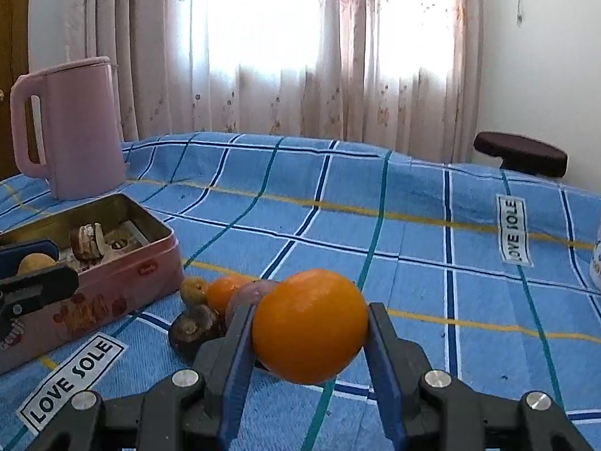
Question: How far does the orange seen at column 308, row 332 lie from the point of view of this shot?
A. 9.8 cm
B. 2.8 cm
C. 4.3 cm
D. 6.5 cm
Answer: A

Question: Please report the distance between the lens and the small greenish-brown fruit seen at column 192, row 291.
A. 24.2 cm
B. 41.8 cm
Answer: A

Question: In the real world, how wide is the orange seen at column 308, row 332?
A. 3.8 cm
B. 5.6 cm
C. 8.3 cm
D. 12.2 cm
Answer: A

